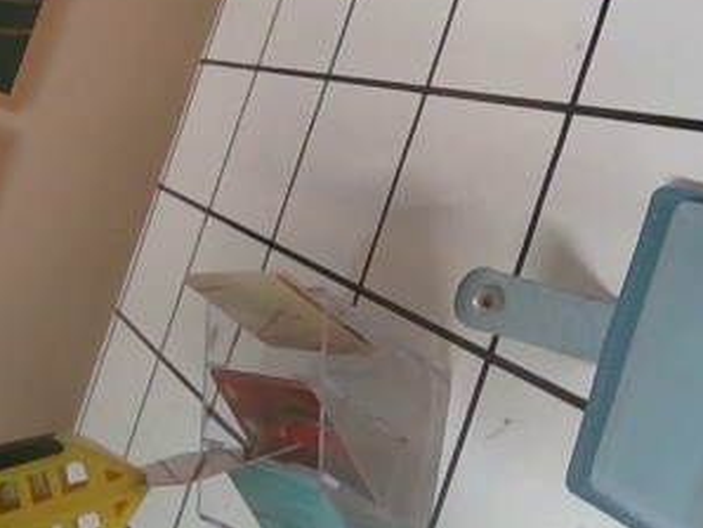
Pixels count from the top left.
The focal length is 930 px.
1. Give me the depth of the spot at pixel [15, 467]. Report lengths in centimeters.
32.0 cm
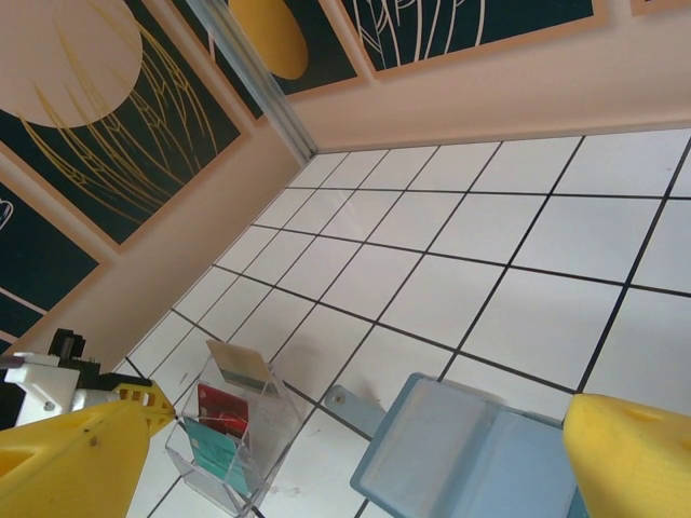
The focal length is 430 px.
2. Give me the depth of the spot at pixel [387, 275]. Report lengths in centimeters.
48.3 cm
